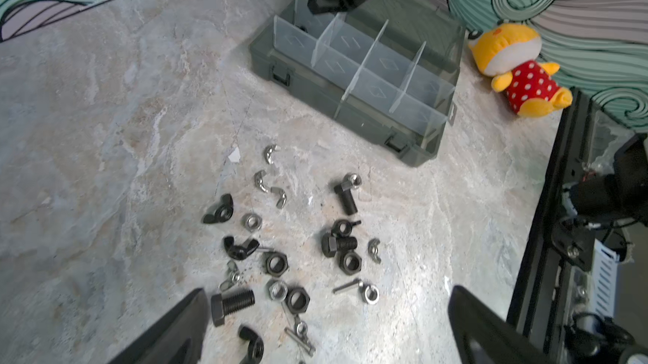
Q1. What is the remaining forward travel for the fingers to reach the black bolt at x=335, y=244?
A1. Something like 15.0cm.

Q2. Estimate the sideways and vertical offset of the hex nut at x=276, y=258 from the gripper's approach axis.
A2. It's 6.2cm left and 14.4cm down.

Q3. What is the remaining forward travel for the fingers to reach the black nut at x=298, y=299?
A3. Something like 11.6cm.

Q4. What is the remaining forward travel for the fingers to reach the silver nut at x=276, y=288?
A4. Something like 12.1cm.

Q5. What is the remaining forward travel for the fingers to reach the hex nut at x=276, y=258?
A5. Something like 14.3cm.

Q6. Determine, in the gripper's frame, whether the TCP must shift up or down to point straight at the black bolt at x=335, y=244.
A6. It's down.

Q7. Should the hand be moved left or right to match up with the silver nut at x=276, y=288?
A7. Hmm, left.

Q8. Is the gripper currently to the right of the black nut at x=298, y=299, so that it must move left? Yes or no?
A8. yes

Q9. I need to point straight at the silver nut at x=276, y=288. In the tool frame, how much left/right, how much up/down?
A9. You'd move 5.9cm left and 16.3cm down.

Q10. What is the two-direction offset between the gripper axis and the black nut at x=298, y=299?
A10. Move 3.5cm left and 17.2cm down.

